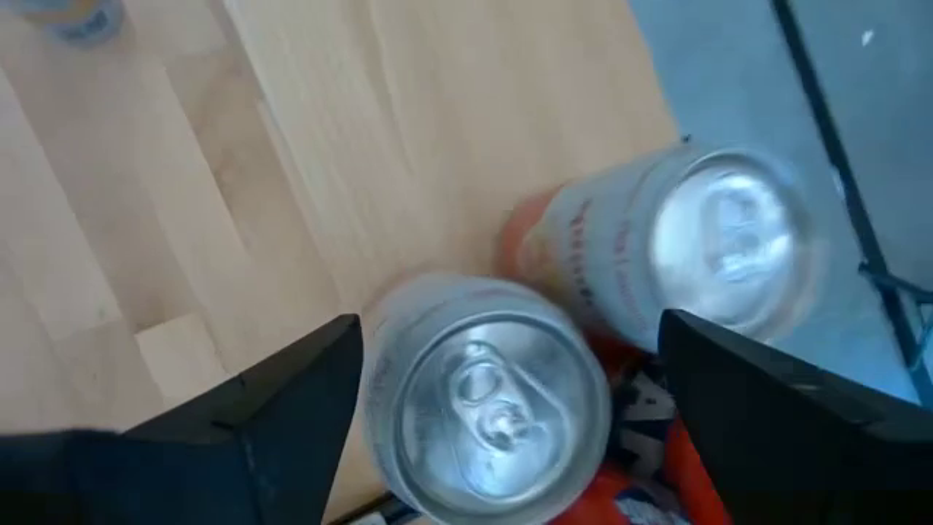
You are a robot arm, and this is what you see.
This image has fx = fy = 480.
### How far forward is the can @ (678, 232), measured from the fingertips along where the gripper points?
The can @ (678, 232): 2.2 centimetres.

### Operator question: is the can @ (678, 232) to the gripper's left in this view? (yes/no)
No

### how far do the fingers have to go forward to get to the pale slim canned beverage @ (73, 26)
Close to 24.4 centimetres.

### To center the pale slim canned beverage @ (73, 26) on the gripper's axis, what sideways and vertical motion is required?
It's 26.4 centimetres to the left and 9.1 centimetres up.

